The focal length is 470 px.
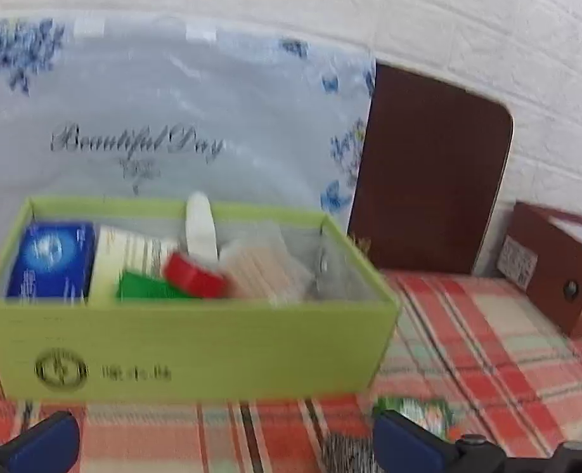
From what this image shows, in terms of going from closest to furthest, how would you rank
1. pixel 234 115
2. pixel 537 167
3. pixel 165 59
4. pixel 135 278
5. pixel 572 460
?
pixel 572 460
pixel 135 278
pixel 165 59
pixel 234 115
pixel 537 167

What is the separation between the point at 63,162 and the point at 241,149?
0.584ft

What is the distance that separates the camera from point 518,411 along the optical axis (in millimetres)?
370

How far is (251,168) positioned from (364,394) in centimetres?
25.1

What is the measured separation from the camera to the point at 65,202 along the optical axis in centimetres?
36.9

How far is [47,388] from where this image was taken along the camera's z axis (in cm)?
26.7

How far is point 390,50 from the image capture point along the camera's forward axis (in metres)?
0.491

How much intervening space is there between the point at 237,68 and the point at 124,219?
182 millimetres

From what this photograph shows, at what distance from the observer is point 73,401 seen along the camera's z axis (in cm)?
27.7

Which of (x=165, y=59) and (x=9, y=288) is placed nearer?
(x=9, y=288)

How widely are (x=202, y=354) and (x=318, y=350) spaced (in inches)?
3.12

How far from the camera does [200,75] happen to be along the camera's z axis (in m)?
0.430

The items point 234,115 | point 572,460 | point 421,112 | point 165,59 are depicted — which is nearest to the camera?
point 572,460

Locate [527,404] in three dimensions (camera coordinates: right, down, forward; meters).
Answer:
(0.227, 0.147, 0.381)

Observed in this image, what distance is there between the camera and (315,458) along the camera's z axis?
285 mm

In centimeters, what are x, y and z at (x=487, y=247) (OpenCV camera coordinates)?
(27.8, 0.9, 62.8)

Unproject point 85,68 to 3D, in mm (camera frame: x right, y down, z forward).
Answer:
(-186, -165, 395)

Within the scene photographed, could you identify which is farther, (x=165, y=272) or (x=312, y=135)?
(x=312, y=135)

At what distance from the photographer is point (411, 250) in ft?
1.891

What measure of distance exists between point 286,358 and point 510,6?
51.2 cm

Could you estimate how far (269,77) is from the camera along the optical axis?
0.449m

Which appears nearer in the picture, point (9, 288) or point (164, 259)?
point (9, 288)

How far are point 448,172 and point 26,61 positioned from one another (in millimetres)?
475
